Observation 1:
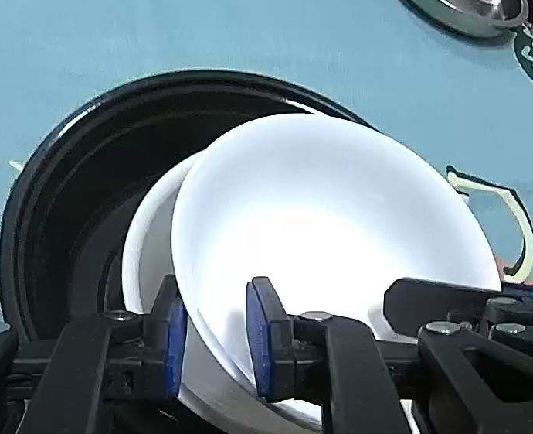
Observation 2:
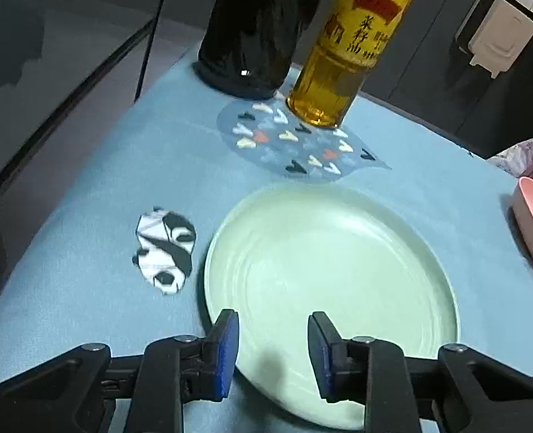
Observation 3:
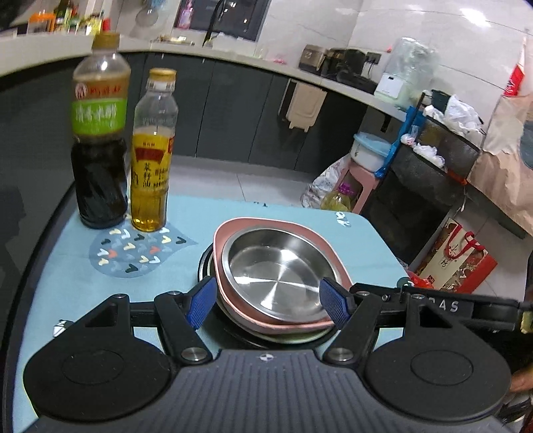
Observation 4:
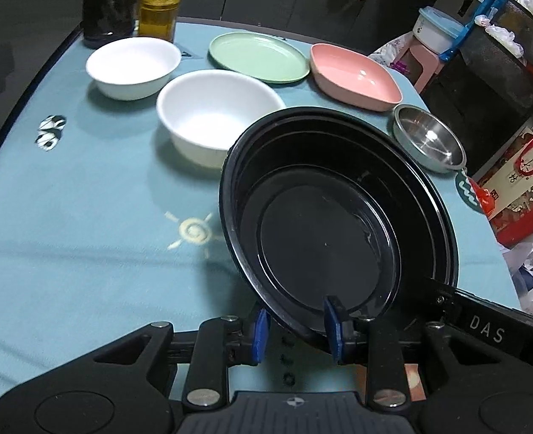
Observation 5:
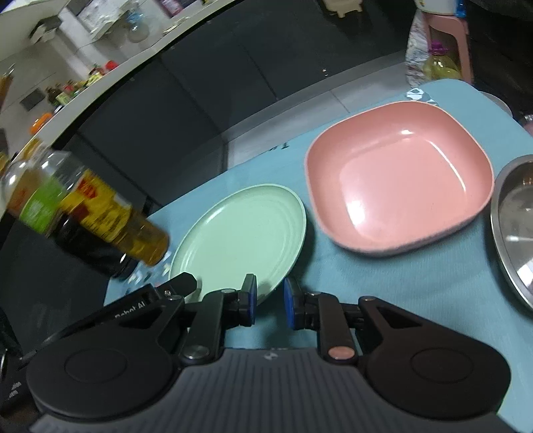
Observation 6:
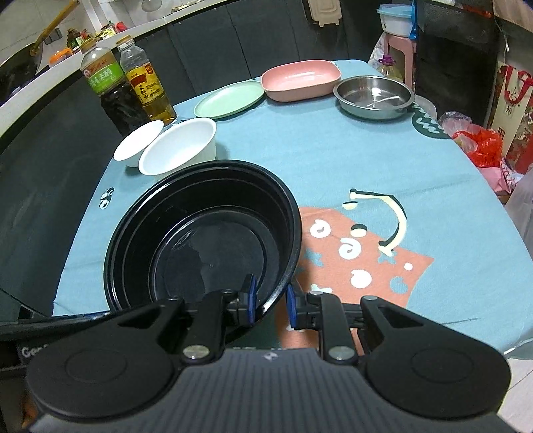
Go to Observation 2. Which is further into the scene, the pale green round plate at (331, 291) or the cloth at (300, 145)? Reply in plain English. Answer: My answer is the cloth.
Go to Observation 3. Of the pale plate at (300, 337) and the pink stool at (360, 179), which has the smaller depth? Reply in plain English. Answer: The pale plate is closer.
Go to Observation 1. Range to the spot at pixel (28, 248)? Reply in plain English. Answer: Approximately 0.172 m.
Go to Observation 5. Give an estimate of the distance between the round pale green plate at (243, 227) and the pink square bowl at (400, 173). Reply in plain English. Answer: Estimated: 0.138 m.
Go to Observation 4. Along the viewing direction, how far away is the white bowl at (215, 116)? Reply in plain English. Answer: Estimated at 0.300 m.
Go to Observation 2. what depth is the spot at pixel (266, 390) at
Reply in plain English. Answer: The spot at pixel (266, 390) sits about 0.160 m away.
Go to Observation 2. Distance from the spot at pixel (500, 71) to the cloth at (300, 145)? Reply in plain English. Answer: Somewhere around 1.427 m.
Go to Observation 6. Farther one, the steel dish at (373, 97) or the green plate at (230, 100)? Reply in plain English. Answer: The green plate sits farther back.
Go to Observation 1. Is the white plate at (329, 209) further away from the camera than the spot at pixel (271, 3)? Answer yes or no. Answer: no
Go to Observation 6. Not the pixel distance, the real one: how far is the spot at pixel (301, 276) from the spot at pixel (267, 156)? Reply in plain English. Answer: They're about 0.161 m apart.
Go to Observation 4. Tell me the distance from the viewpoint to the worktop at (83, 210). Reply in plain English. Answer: Looks like 0.223 m.
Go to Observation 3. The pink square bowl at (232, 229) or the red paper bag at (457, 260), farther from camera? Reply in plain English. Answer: The red paper bag, by depth.
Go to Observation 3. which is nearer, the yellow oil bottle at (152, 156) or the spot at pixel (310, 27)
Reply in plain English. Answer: The yellow oil bottle at (152, 156) is nearer.
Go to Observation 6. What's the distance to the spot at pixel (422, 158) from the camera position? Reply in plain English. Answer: It's about 0.234 m away.
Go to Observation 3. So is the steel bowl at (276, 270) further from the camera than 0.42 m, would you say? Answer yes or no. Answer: no
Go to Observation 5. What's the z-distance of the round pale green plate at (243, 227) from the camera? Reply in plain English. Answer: 0.205 m.
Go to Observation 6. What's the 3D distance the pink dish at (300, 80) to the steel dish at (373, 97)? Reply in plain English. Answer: roughly 0.153 m
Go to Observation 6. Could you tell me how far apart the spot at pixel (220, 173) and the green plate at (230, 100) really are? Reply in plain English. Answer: About 0.308 m.
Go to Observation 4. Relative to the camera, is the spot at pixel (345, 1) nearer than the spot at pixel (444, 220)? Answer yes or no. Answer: no
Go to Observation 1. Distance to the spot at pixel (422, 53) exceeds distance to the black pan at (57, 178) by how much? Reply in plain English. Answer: 0.168 m more distance.
